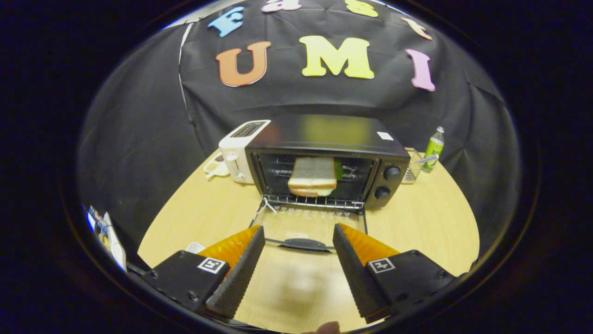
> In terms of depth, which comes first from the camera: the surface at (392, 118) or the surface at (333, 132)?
the surface at (333, 132)
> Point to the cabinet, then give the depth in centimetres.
not visible
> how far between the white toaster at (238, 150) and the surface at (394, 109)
72.9 cm
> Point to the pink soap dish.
can't see any pink soap dish
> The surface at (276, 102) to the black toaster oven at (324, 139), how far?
49.7 cm
